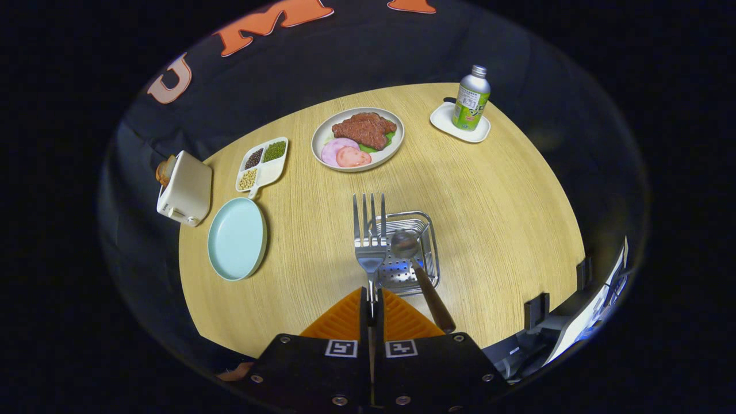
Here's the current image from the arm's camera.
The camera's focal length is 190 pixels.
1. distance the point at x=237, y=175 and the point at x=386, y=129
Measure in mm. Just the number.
439
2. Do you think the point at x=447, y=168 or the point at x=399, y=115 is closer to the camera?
point at x=447, y=168
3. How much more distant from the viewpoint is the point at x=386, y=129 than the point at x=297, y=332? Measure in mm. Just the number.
84
